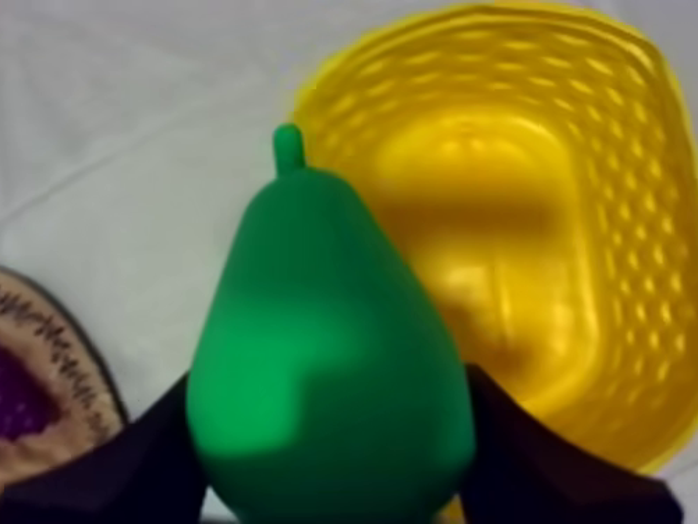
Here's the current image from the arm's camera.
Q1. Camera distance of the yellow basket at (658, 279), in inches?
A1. 9.5

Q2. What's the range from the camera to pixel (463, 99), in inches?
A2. 11.9

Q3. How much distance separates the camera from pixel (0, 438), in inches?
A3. 12.1

